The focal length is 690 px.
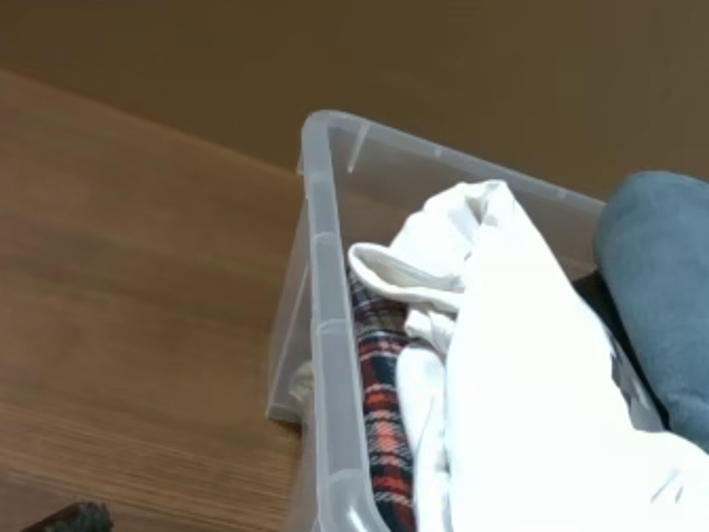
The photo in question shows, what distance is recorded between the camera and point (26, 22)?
22.61 inches

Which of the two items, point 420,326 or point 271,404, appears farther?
point 271,404

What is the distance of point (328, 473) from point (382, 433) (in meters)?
0.07

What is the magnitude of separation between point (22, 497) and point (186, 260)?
196 mm

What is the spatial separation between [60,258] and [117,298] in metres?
0.04

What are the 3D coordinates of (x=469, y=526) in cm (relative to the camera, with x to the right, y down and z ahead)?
(3.0, 6.8, 17.4)

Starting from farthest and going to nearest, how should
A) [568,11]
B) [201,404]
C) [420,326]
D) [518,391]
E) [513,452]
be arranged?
[568,11] > [201,404] > [420,326] > [518,391] > [513,452]

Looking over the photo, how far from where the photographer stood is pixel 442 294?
0.27m

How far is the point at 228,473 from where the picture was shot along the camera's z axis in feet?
1.02

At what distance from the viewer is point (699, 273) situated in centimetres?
30.9

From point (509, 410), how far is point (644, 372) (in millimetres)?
114

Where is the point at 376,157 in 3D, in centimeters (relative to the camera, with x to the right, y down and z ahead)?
(1.3, -5.6, 36.2)

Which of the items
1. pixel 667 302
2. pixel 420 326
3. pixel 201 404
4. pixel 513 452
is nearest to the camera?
pixel 513 452

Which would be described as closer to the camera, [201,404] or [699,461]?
[699,461]

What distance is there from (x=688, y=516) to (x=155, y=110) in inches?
20.63

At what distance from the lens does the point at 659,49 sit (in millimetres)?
545

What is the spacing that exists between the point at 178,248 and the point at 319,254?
24.1 centimetres

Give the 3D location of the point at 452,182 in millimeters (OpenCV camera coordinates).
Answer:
(53, -45, 366)

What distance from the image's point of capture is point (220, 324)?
0.40 metres

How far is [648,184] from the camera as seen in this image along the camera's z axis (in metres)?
0.34

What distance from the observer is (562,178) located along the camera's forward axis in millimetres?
610

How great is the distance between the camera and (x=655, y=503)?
0.20 metres
